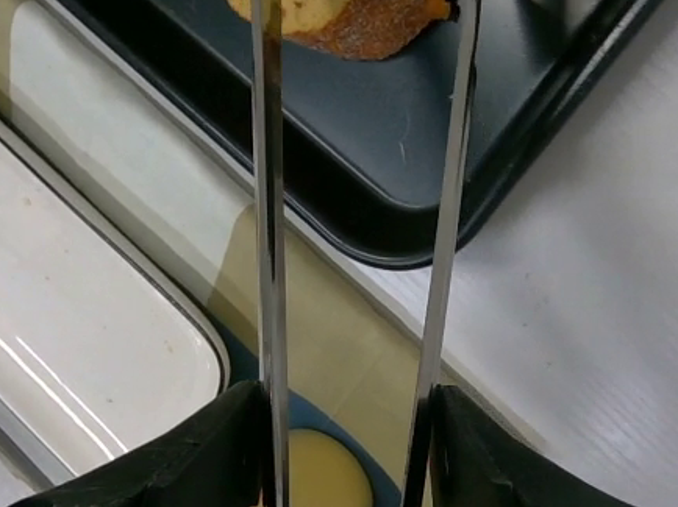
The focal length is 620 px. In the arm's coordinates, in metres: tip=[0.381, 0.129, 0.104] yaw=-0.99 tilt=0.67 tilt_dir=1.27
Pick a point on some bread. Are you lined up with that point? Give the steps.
Bread: at (355, 3)
Where the gripper would land if lowered straight down: (467, 292)
Error right in the picture ~ -0.032 m
Error up in the picture ~ 0.094 m
Picture right, in the arm's axes = (cos(yaw), sin(yaw)) = (cos(-0.99), sin(-0.99)) = (0.549, -0.836)
Picture up, in the arm's axes = (-sin(yaw), cos(yaw)) = (0.836, 0.549)
Move = error right * picture right + error up * picture up = -0.032 * (0.549, -0.836) + 0.094 * (0.836, 0.549) = (0.061, 0.078) m
Target = tip + move = (0.381, 0.129) + (0.061, 0.078) = (0.442, 0.207) m
Distance to move = sqrt(0.061**2 + 0.078**2) = 0.099 m
Lined up (within 0.02 m)? 0.099 >= 0.02, so no
